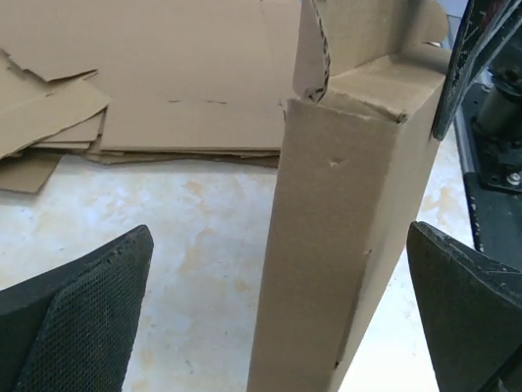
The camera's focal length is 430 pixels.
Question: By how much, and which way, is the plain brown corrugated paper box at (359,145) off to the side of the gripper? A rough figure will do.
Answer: Just about 2 centimetres to the right.

